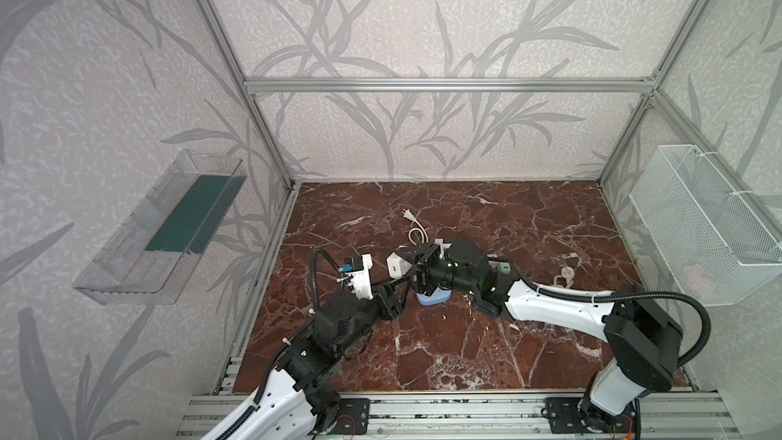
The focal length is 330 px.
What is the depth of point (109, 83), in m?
0.588
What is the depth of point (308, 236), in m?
1.084
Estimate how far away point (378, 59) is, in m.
0.932
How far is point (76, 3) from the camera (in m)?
0.532
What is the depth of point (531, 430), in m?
0.747
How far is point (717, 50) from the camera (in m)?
0.790
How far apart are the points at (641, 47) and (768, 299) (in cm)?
68.2
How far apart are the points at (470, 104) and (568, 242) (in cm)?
54.6
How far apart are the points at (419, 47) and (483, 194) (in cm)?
53.9
